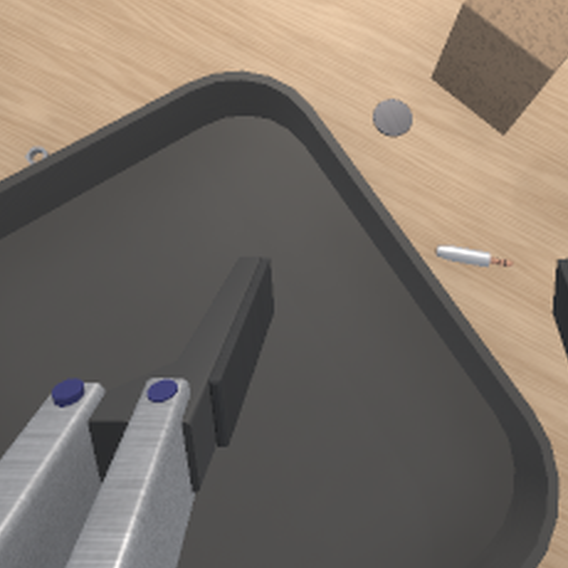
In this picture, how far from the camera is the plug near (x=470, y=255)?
0.339 m
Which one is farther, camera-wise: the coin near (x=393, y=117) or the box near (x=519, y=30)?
the coin
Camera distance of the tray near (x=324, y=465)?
0.333 m
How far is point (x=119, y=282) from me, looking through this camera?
0.348 m
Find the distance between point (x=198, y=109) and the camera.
0.338 m
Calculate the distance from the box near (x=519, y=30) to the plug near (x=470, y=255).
0.125 m
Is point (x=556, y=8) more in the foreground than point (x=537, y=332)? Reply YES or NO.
YES
